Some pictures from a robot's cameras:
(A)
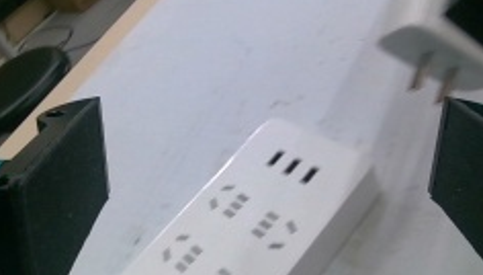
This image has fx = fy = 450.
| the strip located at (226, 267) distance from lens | 25 cm |
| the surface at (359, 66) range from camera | 36 cm |
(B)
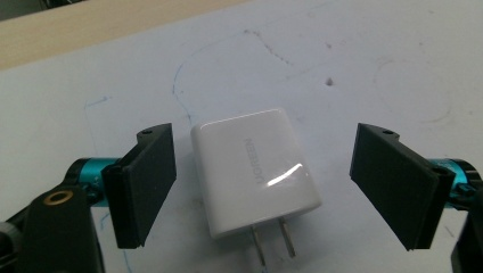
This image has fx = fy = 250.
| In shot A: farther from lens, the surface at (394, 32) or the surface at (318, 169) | the surface at (318, 169) |
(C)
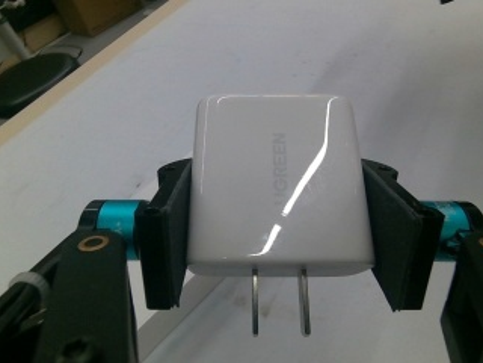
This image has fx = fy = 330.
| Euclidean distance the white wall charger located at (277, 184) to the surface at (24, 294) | 6 cm |
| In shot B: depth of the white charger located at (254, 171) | 11 cm |
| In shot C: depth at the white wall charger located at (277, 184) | 9 cm |
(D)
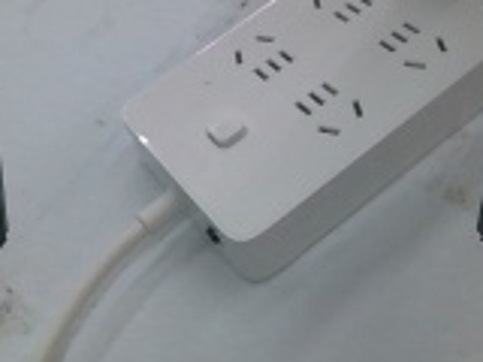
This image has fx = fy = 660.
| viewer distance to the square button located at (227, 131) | 24 cm |
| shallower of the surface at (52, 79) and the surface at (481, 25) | the surface at (481, 25) |
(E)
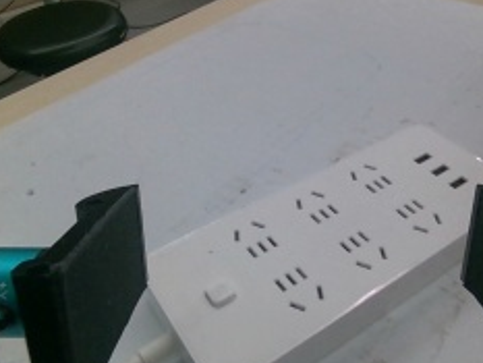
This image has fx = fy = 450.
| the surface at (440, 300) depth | 24 cm |
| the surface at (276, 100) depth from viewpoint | 40 cm |
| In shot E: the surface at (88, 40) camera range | 107 cm |
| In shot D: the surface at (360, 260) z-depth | 24 cm |
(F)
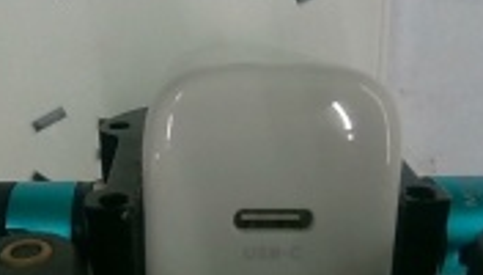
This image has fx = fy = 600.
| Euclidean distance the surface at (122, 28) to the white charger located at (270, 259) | 7 cm |
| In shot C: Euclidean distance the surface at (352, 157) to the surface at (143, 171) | 25 cm |
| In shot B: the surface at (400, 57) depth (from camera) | 18 cm |
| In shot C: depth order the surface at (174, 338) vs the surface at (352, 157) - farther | the surface at (174, 338) |
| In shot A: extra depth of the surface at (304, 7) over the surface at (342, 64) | 8 cm |
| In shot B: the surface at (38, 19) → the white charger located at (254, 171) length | 21 cm |
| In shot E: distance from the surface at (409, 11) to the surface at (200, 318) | 47 cm |
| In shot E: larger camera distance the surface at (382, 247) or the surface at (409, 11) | the surface at (409, 11) |
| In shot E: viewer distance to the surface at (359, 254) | 23 cm |
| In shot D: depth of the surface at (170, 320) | 24 cm |
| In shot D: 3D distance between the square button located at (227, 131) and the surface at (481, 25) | 10 cm |
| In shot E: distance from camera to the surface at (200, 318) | 21 cm |
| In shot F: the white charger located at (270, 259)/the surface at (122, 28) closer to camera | the white charger located at (270, 259) |
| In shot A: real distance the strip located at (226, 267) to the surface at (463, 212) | 17 cm |
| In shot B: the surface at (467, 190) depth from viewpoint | 7 cm |
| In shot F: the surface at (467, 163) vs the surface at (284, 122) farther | the surface at (467, 163) |
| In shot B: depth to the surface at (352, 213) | 13 cm |
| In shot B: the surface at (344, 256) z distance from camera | 12 cm |
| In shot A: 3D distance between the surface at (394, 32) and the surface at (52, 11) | 288 cm |
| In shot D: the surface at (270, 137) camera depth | 24 cm |
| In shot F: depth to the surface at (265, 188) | 8 cm |
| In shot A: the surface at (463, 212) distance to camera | 10 cm |
